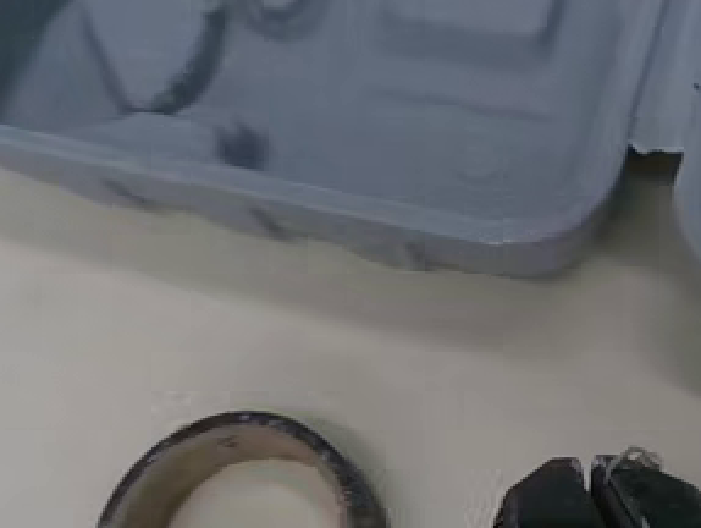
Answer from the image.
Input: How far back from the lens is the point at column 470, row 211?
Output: Depth: 14.8 centimetres.
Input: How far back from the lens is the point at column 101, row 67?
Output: Depth: 18.5 centimetres.
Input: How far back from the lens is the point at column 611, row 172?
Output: Depth: 13.3 centimetres.
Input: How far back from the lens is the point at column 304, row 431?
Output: Depth: 14.3 centimetres.
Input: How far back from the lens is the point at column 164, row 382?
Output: Depth: 16.0 centimetres.
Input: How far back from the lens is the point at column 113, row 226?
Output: Depth: 17.6 centimetres.
